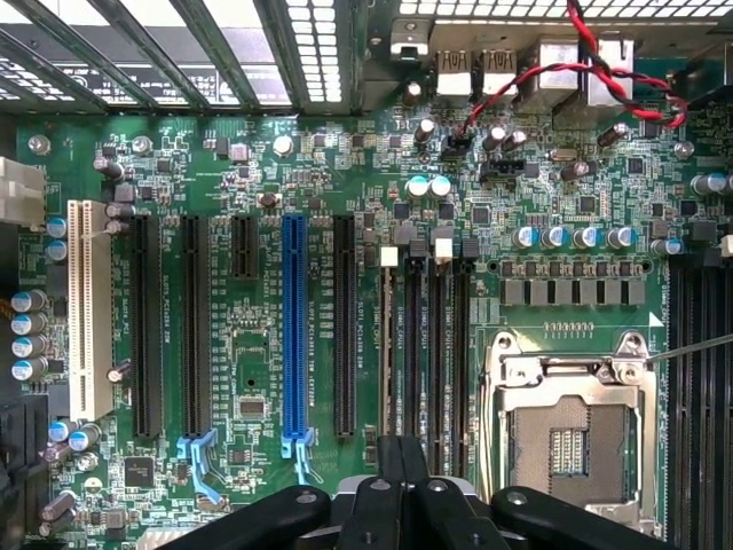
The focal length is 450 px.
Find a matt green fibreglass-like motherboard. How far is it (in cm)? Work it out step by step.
Location: (296, 323)
Opposite edges: (48, 332), (665, 319)
Size in pixels = √((665 - 48)² + (332 - 319)²) = 617 px
True size ≈ 26.4 cm
Depth = focal length · true size / size in pixels = 450 · 26.4 / 617 = 19.3 cm
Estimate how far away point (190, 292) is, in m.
0.186
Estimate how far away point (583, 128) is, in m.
0.191
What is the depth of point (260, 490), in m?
0.191
